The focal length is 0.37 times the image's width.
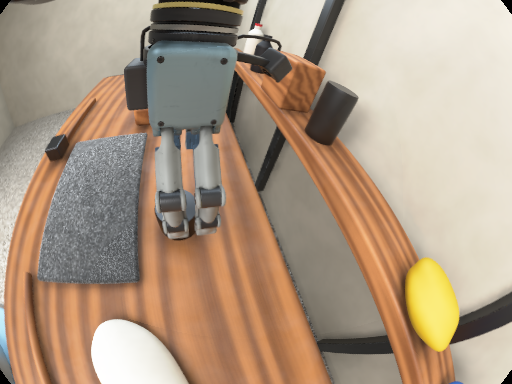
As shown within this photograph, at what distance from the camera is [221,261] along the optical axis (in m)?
0.279

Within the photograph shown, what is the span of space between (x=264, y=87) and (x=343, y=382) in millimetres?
1515

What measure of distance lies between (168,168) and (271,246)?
9.74 inches

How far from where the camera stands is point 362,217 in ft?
1.201

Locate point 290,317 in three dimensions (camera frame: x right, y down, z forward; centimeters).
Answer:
(5.4, 19.5, 24.4)

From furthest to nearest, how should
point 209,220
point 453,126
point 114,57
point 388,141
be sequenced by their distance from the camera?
point 114,57 → point 388,141 → point 453,126 → point 209,220

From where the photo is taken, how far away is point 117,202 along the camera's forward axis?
0.896 feet

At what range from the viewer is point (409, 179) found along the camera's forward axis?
404 millimetres

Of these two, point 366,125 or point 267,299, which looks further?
point 366,125

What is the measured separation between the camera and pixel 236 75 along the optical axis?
128.7 cm

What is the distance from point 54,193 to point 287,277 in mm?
498

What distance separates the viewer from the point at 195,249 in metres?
0.280

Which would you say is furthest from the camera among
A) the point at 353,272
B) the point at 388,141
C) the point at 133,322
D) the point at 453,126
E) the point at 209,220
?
the point at 353,272

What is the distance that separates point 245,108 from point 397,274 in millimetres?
1554

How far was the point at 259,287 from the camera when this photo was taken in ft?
0.874

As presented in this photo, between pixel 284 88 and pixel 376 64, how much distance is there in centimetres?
33.0

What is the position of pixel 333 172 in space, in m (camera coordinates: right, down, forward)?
(0.193, -0.049, 0.439)

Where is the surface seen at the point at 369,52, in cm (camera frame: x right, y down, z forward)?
(38.1, -46.9, 42.4)

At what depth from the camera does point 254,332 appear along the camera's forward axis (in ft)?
0.718

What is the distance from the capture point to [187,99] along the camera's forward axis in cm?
9.7

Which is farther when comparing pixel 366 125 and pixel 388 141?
pixel 366 125

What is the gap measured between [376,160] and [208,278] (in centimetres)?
56.8
